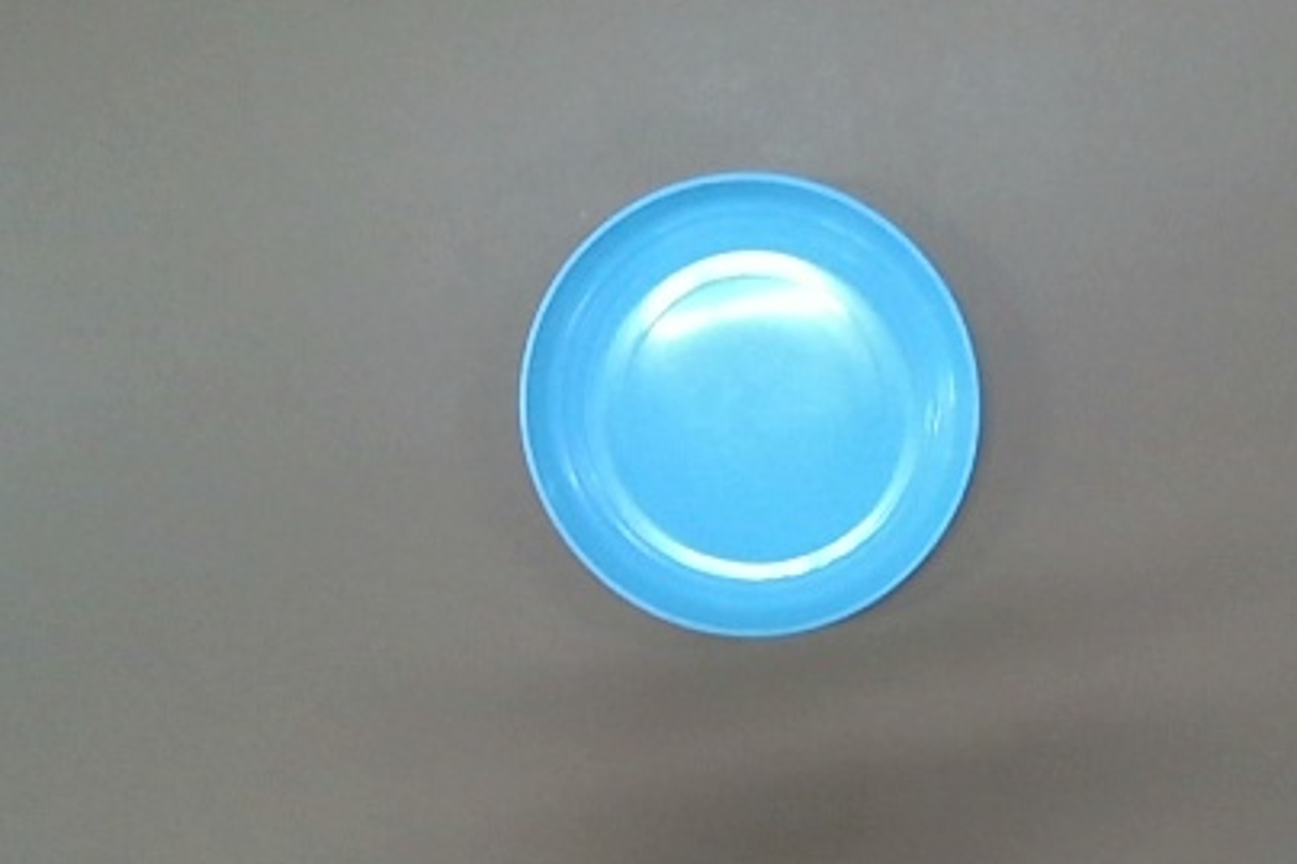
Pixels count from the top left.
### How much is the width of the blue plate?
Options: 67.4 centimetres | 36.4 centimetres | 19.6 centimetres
19.6 centimetres

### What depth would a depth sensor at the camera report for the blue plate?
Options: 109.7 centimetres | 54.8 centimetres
54.8 centimetres

